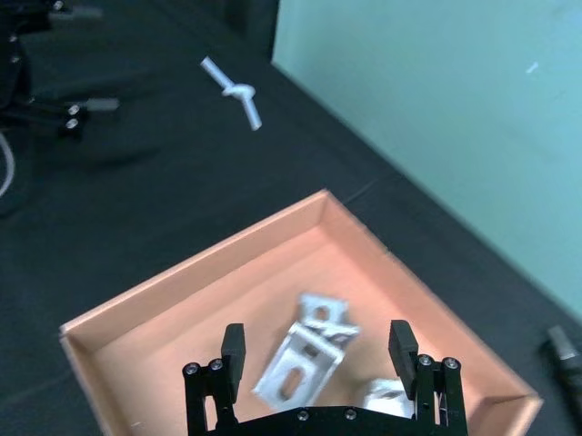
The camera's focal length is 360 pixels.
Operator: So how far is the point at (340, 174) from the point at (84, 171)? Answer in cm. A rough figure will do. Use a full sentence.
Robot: The Euclidean distance from the point at (340, 174) to the point at (84, 171) measures 24 cm.
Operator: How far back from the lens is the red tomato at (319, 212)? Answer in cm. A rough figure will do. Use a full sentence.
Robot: I don't see a red tomato.
